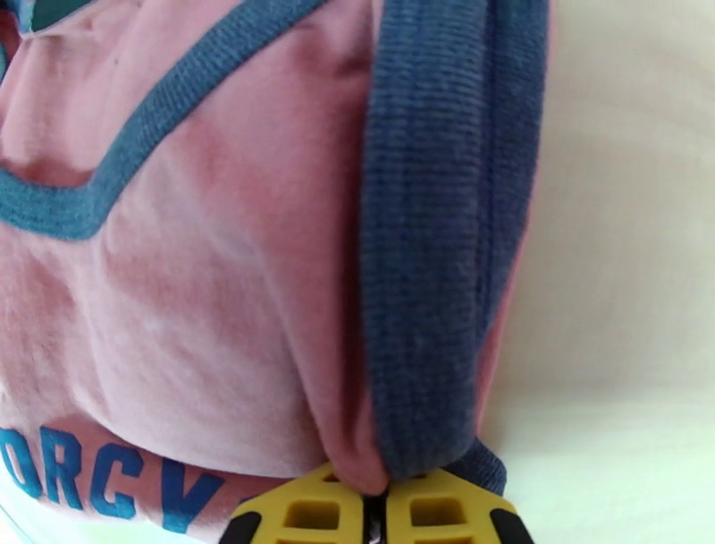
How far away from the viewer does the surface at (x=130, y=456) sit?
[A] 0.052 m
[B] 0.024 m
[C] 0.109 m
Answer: [C] 0.109 m
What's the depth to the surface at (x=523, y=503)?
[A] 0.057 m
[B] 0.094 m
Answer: [B] 0.094 m
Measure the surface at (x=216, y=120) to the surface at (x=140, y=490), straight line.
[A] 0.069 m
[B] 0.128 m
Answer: [B] 0.128 m
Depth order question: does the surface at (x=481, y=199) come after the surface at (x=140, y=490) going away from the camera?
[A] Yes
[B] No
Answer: [B] No
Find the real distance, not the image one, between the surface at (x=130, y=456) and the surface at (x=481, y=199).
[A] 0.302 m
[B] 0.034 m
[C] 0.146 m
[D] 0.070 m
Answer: [C] 0.146 m
